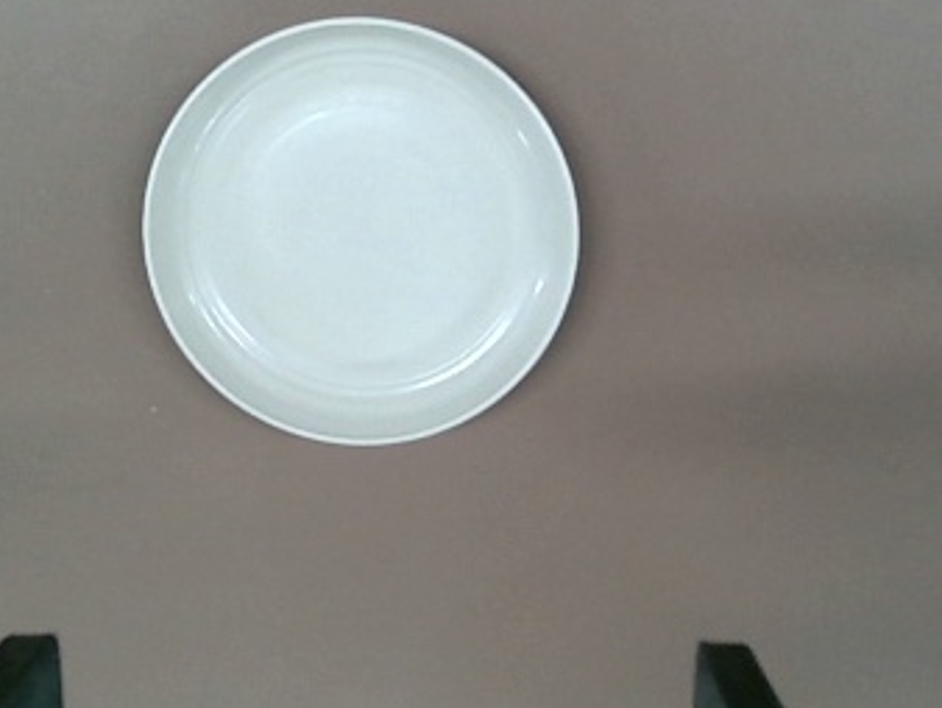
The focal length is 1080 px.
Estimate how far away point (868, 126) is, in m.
0.501
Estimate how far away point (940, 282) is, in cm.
51.6
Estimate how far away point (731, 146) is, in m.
0.503
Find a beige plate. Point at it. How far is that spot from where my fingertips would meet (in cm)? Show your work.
Where the fingertips would meet: at (387, 667), depth: about 16.4 cm
Beige plate: at (360, 229), depth: about 51.2 cm
Forward = object depth - fingertip depth = 51.2 - 16.4 = 34.8 cm
Right of the fingertips: about -3.5 cm
Down from the fingertips: about -8.1 cm
Distance = sqrt(forward^2 + right^2 + down^2) = sqrt(34.8^2 + (-3.5)^2 + (-8.1)^2) = 35.9 cm
